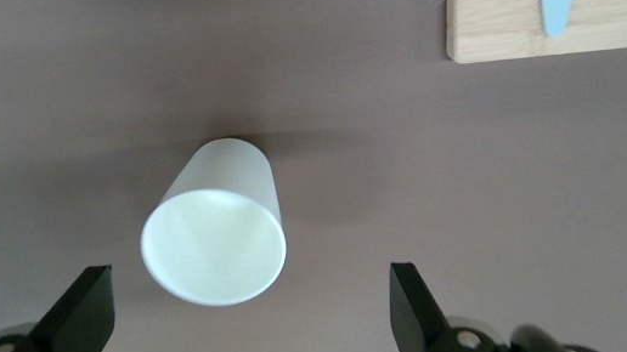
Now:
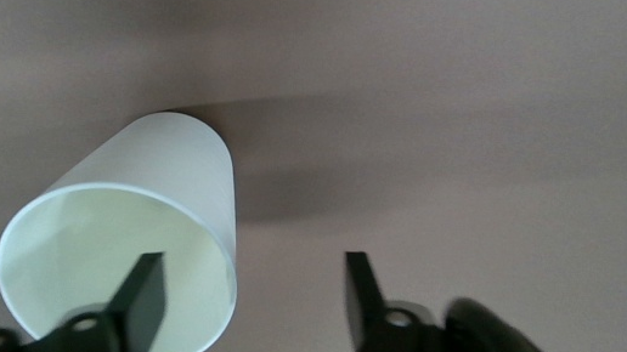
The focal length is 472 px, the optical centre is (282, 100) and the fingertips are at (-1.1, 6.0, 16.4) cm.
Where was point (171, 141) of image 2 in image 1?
[242, 160]
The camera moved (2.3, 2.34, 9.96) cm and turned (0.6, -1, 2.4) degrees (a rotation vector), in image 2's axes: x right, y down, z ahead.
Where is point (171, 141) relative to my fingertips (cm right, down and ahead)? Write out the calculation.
Match in image 1: (242, 160)
Lens distortion: small
With the camera's turn undone = (242, 160) rotated by (-0.6, 1, -2.4) degrees = (253, 166)
Parallax in x = 253 − 171 = 82 px
Pixels from centre = 253 − 282 = -29 px
Depth = (focal length × move right − pixels from centre × move ahead) ÷ parallax = (472 × 2.3 − (-29) × 9.96) ÷ 82 = (1085.6 − (-288.84)) ÷ 82 = 1374.44 ÷ 82 = 16.8 cm
Right of the camera = (x − centre x) × depth ÷ focal length = (171 − 282) × 16.8 ÷ 472 = -4.0 cm
Down from the camera = (y − centre y) × depth ÷ focal length = (141 − 100) × 16.8 ÷ 472 = 1.5 cm
Offset = (right, down, depth) − fingertips = (-4.0, 1.5, 16.8) − (-1.1, 6.0, 16.4) = (-2.9, -4.5, 0.4) cm
Between the fingers? no
